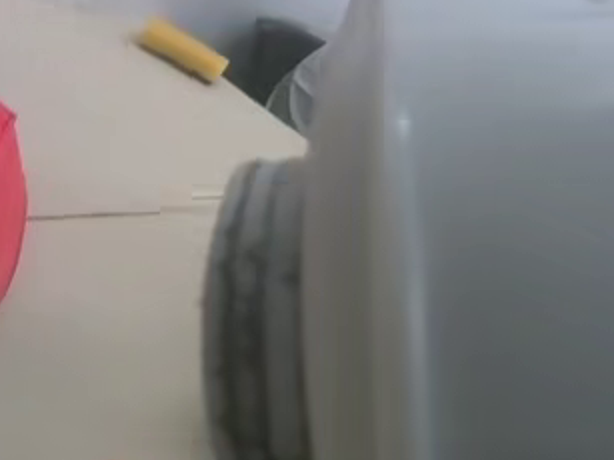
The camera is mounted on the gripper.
The point at (63,219) sits 434 millimeters from the camera.
The point at (265,343) sits 61 millimeters from the camera.
The point at (239,99) sits 775 millimeters from the camera.
